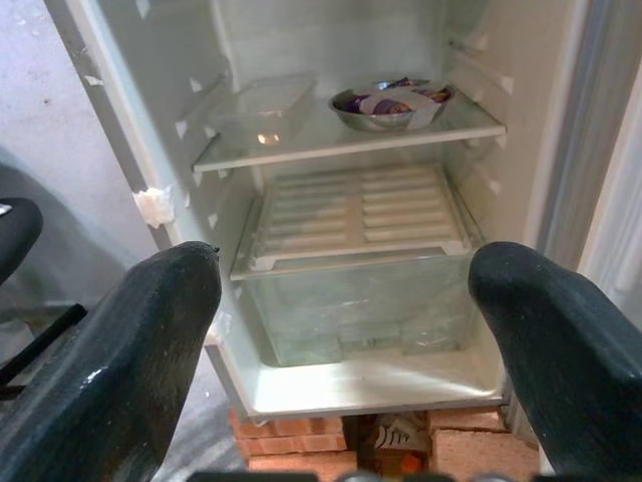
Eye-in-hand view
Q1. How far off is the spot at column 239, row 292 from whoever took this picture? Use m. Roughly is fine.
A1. 0.61 m

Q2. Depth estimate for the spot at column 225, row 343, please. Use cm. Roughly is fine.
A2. 57 cm

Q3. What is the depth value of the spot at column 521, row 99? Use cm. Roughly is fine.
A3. 42 cm

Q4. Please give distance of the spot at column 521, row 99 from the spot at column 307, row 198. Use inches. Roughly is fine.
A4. 15 in

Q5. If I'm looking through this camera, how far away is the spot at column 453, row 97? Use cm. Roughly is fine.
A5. 50 cm

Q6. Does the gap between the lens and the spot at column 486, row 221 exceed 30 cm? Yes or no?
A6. yes

